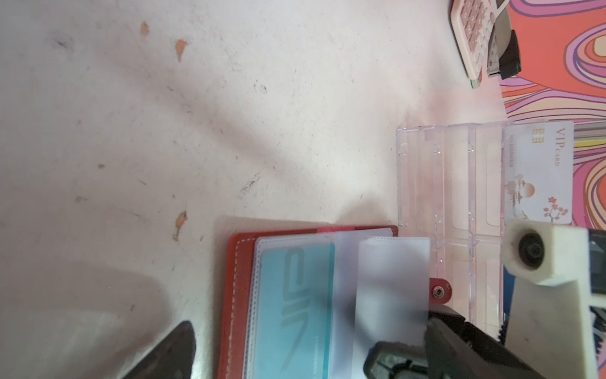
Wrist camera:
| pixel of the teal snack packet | not visible |
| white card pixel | (540, 174) |
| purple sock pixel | can't see any purple sock |
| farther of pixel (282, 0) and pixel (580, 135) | pixel (580, 135) |
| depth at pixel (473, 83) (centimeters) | 41.4 |
